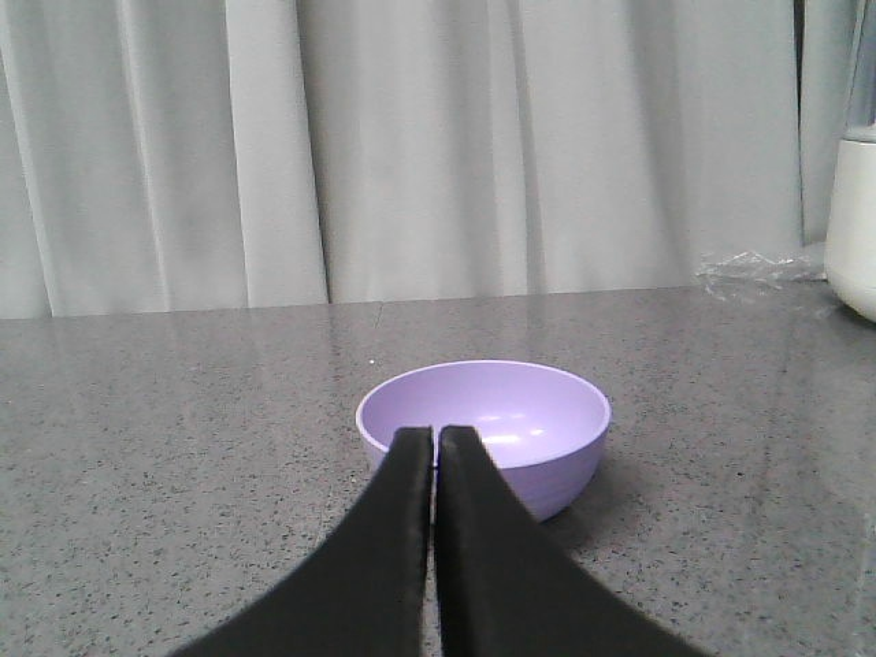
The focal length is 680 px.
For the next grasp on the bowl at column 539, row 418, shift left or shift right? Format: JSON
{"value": "right"}

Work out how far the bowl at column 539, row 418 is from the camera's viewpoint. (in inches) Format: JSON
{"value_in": 15.8}

